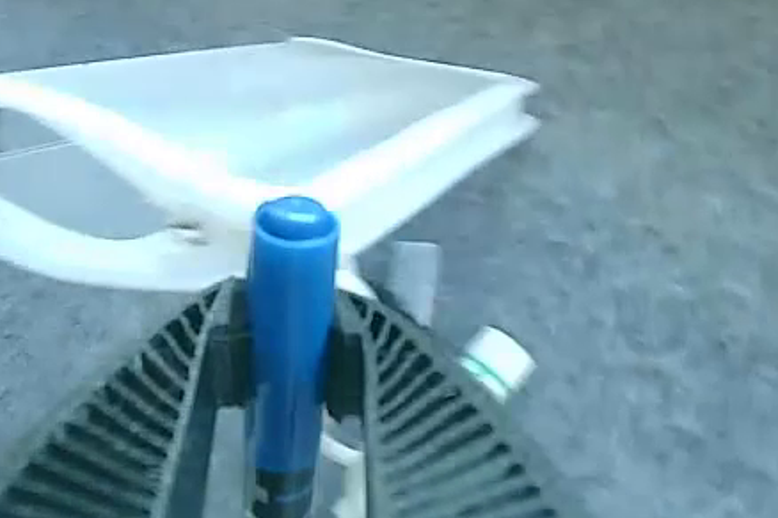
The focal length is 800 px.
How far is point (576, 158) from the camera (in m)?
0.327
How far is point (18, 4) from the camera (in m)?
0.506
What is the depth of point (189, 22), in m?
0.447
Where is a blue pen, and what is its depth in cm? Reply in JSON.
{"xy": [290, 279], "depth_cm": 11.4}
